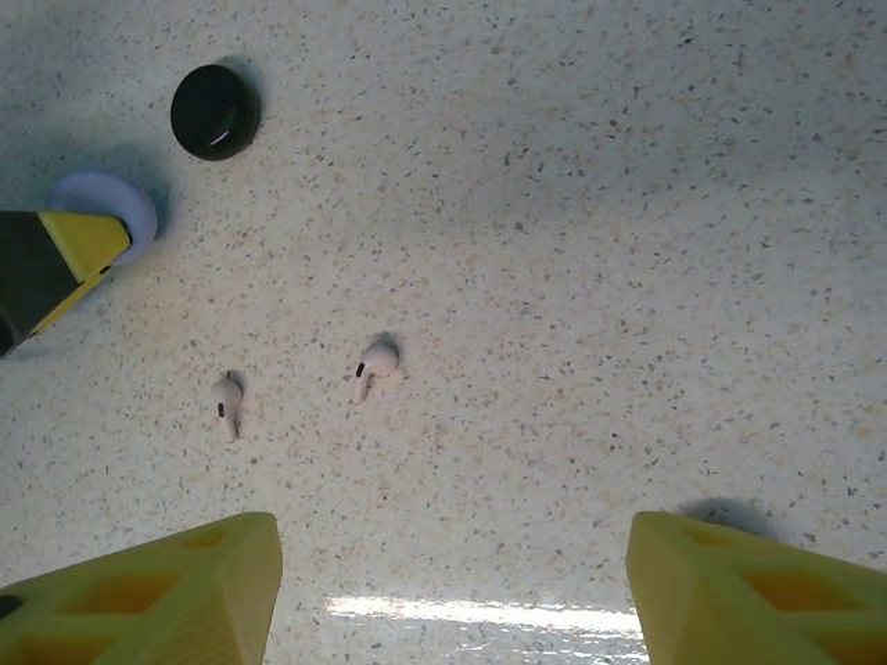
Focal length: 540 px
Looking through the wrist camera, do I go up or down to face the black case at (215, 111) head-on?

Up.

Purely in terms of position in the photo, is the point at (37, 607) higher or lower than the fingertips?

Lower.

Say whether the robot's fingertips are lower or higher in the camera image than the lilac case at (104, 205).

Lower.

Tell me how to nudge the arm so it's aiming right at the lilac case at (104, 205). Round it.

Left by 18 cm, up by 1 cm.

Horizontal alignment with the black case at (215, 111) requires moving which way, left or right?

Left.

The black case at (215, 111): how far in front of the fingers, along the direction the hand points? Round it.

23 cm.

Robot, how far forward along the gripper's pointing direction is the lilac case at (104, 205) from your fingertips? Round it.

22 cm.

